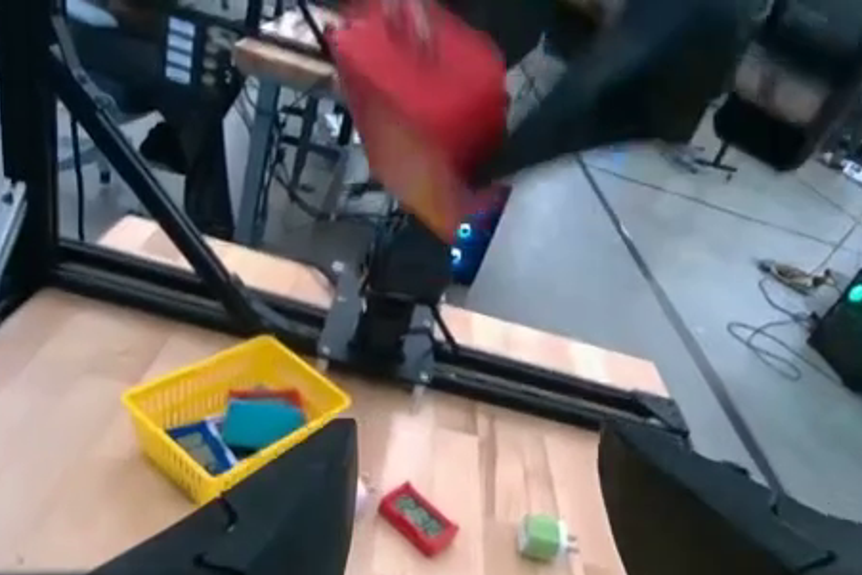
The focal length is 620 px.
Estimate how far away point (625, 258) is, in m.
3.616
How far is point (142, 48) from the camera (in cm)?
187.9
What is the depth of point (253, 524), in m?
0.068
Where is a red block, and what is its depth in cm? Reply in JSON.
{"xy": [423, 77], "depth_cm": 16.3}
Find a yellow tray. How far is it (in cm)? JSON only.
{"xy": [176, 400], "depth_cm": 51.7}
